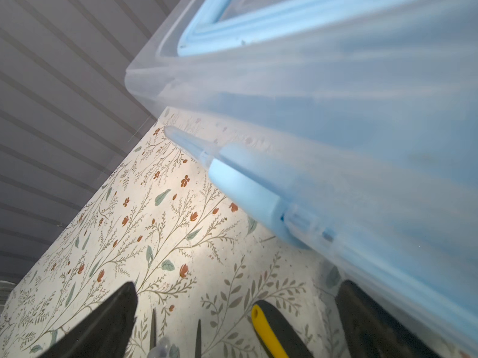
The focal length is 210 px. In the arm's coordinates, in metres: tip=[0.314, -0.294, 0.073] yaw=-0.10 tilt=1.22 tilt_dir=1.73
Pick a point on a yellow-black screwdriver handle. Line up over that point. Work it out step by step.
Yellow-black screwdriver handle: pixel (271, 331)
Going straight down, the gripper lands at: (287, 310)
Offset right in the image ≈ -0.006 m
Offset up in the image ≈ -0.011 m
Image right, in the arm's axes = (cos(yaw), sin(yaw)) = (cos(-0.10), sin(-0.10)) = (0.995, -0.100)
Image up, in the arm's axes = (-sin(yaw), cos(yaw)) = (0.100, 0.995)
Move = offset right · image right + offset up · image up = -0.006 · (0.995, -0.100) + (-0.011) · (0.100, 0.995) = (-0.007, -0.010) m
Target = tip + move = (0.314, -0.294) + (-0.007, -0.010) = (0.307, -0.304) m
Distance to move = √((-0.007)² + (-0.010)²) = 0.012 m
Lined up before moving (within 0.02 m)? 0.012 < 0.02, so yes
